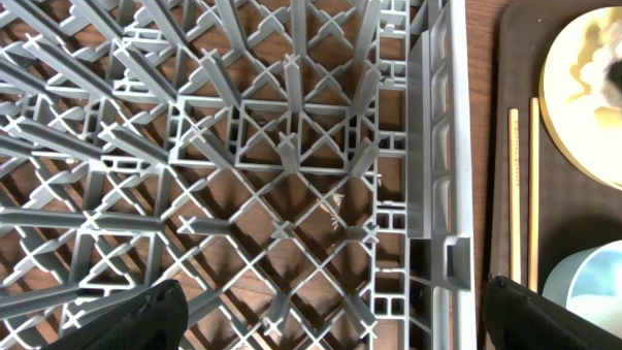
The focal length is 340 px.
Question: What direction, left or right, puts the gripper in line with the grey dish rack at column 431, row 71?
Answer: Right

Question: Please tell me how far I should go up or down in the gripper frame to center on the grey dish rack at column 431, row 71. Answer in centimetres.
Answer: 3.3 centimetres up

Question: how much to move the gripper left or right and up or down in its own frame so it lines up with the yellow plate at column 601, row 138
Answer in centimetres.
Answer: 25.5 centimetres right; 3.3 centimetres down

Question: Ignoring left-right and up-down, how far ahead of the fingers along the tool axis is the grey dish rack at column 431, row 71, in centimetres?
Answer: Approx. 19.0 centimetres

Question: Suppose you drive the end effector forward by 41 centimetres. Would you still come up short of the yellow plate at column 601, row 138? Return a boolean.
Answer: False

